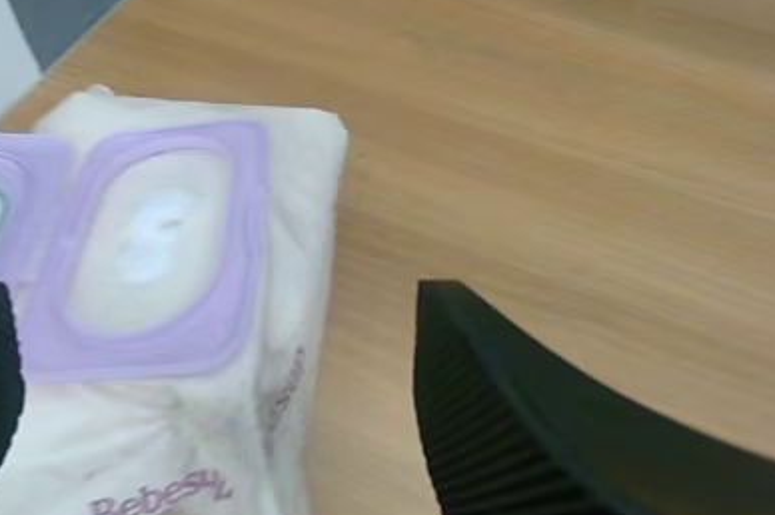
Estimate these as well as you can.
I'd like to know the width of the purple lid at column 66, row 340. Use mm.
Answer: 64 millimetres, roughly.
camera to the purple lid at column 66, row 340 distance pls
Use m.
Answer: I'd say 0.221 metres.
